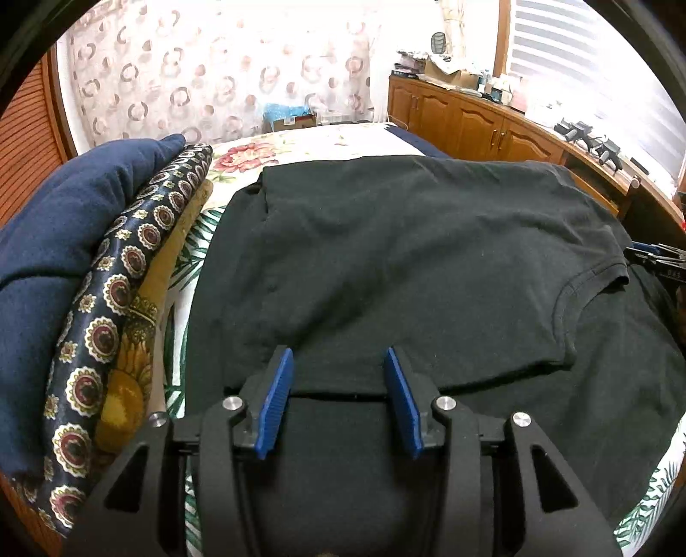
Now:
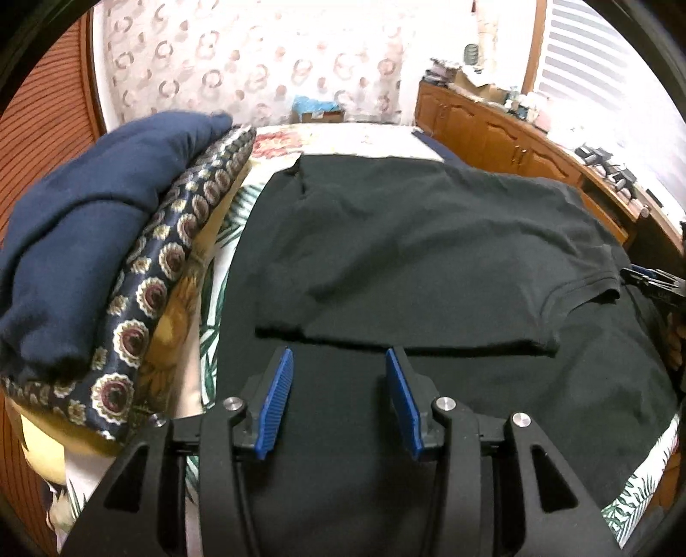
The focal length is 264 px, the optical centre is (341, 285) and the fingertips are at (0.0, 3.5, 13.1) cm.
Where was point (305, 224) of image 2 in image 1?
[269, 250]
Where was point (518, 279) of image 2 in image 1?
[523, 282]
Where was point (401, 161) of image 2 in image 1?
[376, 160]
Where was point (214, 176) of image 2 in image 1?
[154, 214]
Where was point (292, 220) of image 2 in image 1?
[253, 247]
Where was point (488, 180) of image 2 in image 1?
[475, 170]
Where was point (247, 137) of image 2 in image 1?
[199, 158]
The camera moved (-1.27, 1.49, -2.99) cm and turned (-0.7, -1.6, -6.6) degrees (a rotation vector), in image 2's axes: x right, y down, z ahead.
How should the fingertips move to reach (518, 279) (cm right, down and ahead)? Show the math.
Same point in image 1: (523, 282)
Lens distortion: too large to triangulate
Depth by eye ≈ 17.5 cm
Right of the camera ≈ 14.1 cm
Down from the camera ≈ -0.4 cm
From the fingertips = (right, down, depth) − fingertips = (14.1, -0.4, 17.5) − (0.0, 3.5, 13.1) = (14.1, -3.9, 4.4) cm
Between the fingers? no
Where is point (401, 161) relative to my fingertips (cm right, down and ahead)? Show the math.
Same point in image 1: (376, 160)
Lens distortion: too large to triangulate
Depth by eye ≈ 24.4 cm
Right of the camera ≈ 6.2 cm
Down from the camera ≈ -12.6 cm
From the fingertips = (right, down, depth) − fingertips = (6.2, -12.6, 24.4) − (0.0, 3.5, 13.1) = (6.2, -16.1, 11.3) cm
Between the fingers? no
